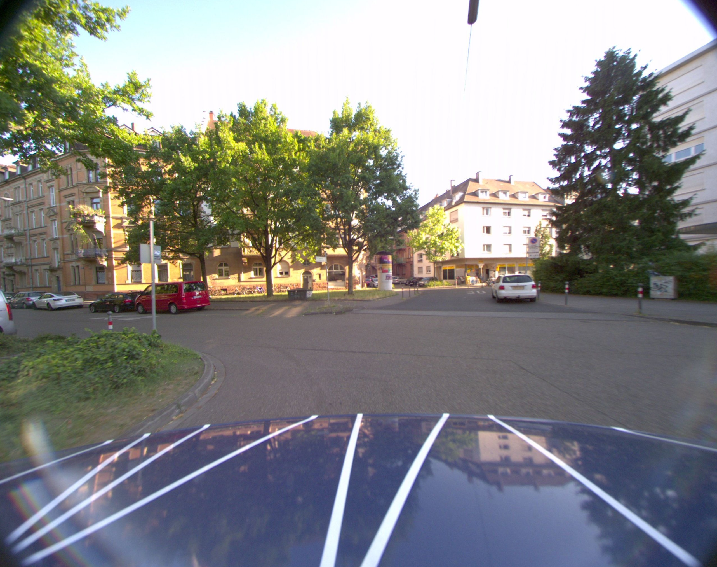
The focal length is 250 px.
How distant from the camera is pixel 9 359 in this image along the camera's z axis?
6045mm

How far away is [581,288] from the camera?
1541cm

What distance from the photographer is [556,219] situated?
16516 mm

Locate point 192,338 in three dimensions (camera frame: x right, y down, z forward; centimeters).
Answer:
(-545, 181, 837)

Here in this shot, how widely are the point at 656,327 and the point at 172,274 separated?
36924 millimetres

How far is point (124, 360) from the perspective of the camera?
12.2 feet

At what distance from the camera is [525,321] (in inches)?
344

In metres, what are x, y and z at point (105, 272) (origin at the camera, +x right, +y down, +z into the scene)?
(-29.48, -1.30, 29.78)

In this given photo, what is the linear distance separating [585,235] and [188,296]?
25.5 meters

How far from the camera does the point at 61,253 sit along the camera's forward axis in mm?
29815

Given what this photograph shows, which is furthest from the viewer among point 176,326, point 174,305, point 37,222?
point 37,222

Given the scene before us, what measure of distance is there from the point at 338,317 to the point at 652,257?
16.1m

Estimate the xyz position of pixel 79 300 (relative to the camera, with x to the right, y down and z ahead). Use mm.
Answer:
(-23220, 1373, 21254)

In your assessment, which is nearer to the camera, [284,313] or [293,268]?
[284,313]

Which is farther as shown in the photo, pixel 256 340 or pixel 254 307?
pixel 254 307

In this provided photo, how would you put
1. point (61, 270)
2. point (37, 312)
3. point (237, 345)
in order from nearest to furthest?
point (237, 345), point (37, 312), point (61, 270)

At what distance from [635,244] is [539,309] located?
7500 mm

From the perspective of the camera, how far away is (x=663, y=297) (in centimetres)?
1188

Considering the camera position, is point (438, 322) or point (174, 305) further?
point (174, 305)

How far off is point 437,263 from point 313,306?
113ft

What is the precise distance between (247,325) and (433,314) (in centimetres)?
778

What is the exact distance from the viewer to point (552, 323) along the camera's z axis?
816cm

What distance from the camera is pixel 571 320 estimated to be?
8.48 meters
